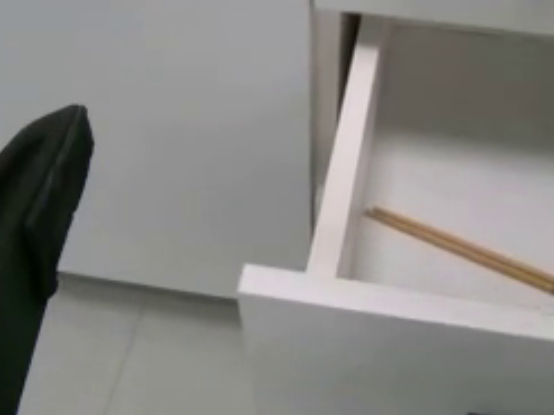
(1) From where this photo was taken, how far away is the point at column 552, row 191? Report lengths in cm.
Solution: 61 centimeters
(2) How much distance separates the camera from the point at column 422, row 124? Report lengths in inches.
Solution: 26 inches
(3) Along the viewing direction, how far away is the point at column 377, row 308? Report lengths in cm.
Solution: 37 centimeters
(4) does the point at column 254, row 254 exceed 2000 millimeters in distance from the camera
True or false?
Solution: false
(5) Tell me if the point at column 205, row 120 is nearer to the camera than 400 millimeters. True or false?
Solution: false
